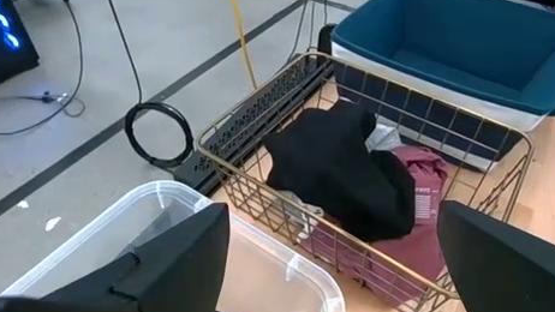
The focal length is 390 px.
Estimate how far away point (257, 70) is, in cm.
223.2
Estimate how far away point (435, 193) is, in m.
0.398
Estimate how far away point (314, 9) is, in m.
2.789
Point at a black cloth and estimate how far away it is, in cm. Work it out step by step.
Pixel: (340, 173)
Opposite edges: (284, 127), (414, 203)
Size in pixels = √((414 - 284)² + (203 - 127)²) = 151 px
Actual size ≈ 14.7 cm
Distance from the camera = focal length × actual size / size in pixels = 390 × 14.7 / 151 = 38.0 cm
